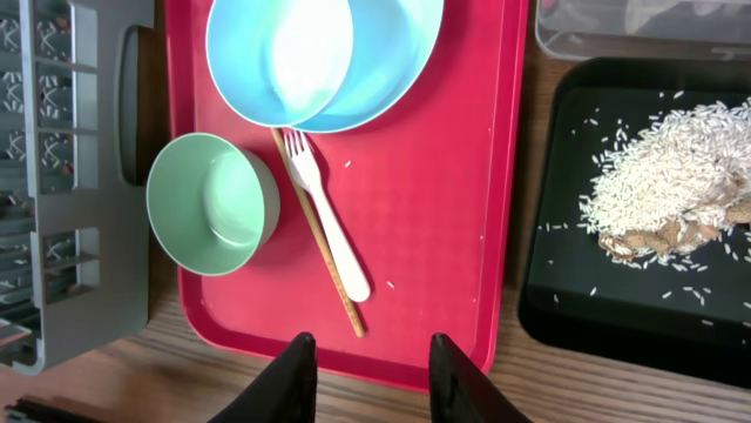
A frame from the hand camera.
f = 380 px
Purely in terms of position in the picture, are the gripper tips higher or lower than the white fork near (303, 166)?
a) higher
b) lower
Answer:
b
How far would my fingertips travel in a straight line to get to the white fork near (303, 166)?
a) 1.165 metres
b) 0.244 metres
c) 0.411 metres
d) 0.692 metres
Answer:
b
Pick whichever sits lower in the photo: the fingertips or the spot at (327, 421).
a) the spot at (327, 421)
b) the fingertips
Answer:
a
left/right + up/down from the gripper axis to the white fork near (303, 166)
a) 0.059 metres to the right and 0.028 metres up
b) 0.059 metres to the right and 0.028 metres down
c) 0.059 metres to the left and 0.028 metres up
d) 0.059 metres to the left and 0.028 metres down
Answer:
d
